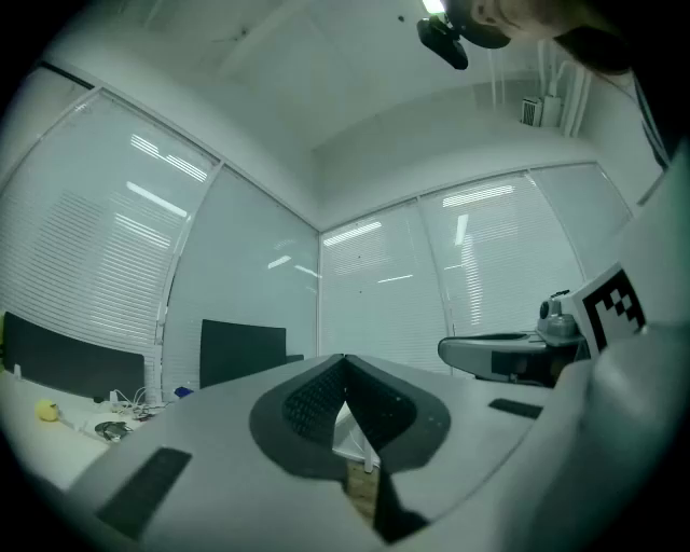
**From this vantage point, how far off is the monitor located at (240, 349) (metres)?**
0.75 meters from the camera.

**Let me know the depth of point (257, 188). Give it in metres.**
Around 1.26 meters.

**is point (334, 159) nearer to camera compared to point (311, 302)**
No

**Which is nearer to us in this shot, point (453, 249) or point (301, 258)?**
Point (453, 249), I think.

